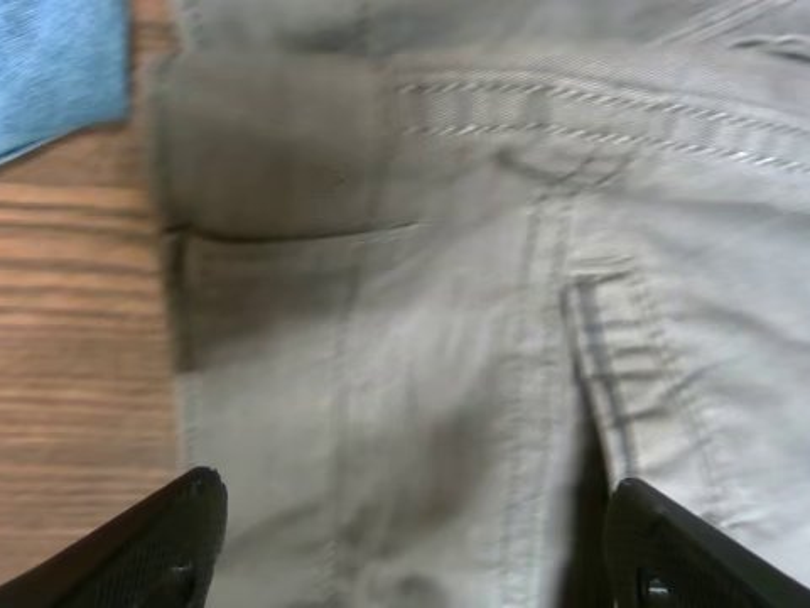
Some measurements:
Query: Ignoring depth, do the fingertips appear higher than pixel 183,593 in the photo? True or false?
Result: true
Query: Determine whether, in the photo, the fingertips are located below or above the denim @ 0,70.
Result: below
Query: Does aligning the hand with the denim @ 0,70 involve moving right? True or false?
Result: false
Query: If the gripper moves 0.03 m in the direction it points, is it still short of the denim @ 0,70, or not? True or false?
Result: true
